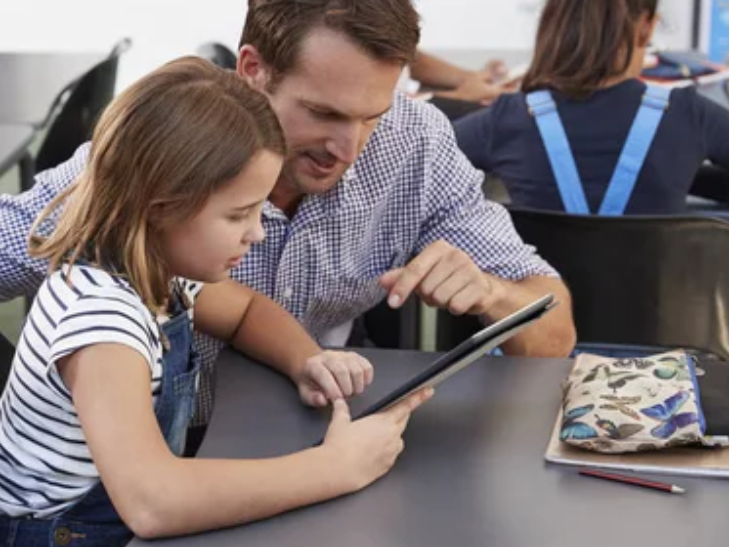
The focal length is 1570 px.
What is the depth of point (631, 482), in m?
1.554
